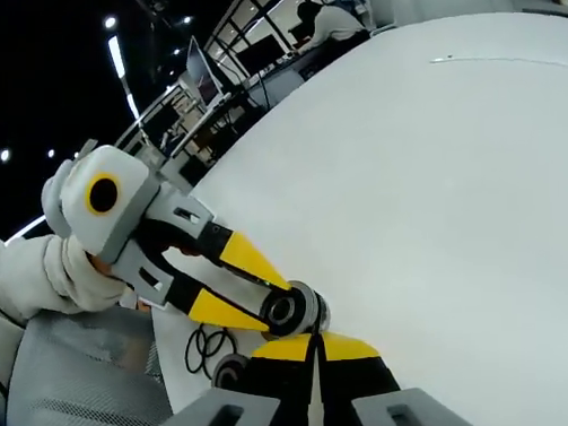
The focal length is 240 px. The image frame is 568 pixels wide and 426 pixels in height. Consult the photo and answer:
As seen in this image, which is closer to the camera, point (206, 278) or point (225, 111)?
point (206, 278)

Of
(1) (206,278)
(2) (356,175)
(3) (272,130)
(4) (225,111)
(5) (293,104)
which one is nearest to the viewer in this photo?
(2) (356,175)

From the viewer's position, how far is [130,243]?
0.498ft

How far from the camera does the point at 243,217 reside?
0.29m

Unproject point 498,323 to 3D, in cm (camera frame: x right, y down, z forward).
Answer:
(9.4, 4.9, 6.5)

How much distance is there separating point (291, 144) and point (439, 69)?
0.26 metres

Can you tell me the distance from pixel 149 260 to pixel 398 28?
107.5 cm

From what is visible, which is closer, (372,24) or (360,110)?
(360,110)

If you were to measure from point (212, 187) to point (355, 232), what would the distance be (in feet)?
1.22

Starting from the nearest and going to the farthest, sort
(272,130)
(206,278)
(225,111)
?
(206,278) → (272,130) → (225,111)

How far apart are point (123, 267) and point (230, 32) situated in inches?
211.25

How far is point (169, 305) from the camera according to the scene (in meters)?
0.27

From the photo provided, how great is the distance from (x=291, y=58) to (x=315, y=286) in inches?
99.74

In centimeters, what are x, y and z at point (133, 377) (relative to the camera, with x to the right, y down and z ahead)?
(-18.7, 19.2, 19.2)

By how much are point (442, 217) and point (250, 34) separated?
5.10 m

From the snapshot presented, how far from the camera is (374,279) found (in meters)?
0.13

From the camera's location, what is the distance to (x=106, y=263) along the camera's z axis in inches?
5.73

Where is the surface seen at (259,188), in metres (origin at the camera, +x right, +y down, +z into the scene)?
(-0.033, -0.033, 0.315)

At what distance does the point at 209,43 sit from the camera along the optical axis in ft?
13.58

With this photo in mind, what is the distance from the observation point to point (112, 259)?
142 millimetres

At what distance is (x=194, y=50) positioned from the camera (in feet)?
2.01

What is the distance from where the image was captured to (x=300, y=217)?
214 mm

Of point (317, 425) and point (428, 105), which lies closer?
point (317, 425)
